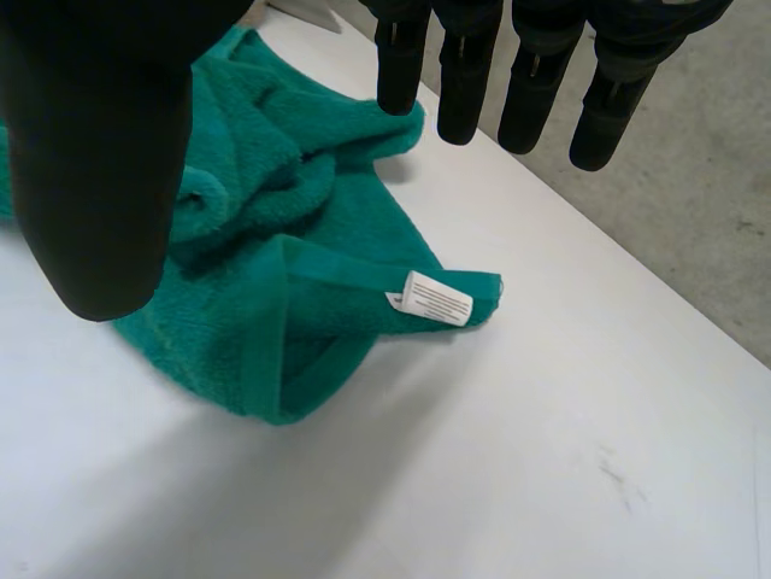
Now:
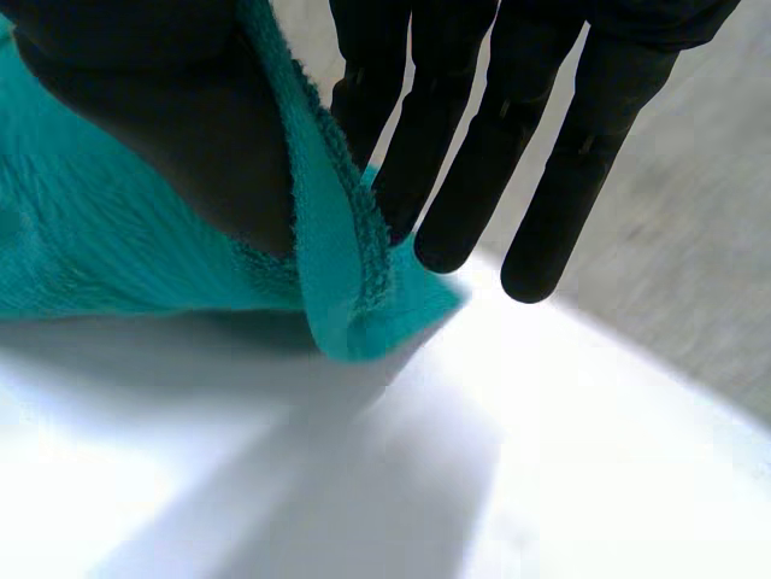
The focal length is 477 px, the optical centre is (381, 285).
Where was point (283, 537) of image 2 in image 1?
[480, 461]
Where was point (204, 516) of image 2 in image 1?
[438, 443]
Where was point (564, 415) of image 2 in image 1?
[650, 390]
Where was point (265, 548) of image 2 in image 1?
[472, 466]
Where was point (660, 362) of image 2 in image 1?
[737, 343]
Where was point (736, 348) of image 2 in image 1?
out of view
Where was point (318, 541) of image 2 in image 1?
[499, 465]
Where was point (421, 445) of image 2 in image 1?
[552, 407]
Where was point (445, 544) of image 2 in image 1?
[570, 478]
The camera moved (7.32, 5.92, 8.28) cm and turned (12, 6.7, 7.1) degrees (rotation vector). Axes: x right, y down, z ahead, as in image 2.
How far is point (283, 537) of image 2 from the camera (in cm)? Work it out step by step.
Same point in image 1: (480, 461)
Lens distortion: small
Corrected for the turn = (480, 461) rotated by (-12, -6.7, -7.1) degrees = (459, 568)
Shift in x = 459 - 283 = 176 px
Pixels from centre = 459 - 381 = 78 px
Depth = (focal length * move right - pixels from centre * move ahead) / shift = (477 * 7.32 - 78 * 8.28) / 176 = (3491.64 - 645.84) / 176 = 2845.8 / 176 = 16.2 cm
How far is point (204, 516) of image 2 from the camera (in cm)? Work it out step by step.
Same point in image 1: (438, 443)
Lens distortion: small
Corrected for the turn = (438, 443) rotated by (-12, -6.7, -7.1) degrees = (412, 556)
Shift in x = 412 - 204 = 208 px
Pixels from centre = 412 - 381 = 31 px
Depth = (focal length * move right - pixels from centre * move ahead) / shift = (477 * 7.32 - 31 * 8.28) / 208 = (3491.64 - 256.68) / 208 = 3234.96 / 208 = 15.6 cm
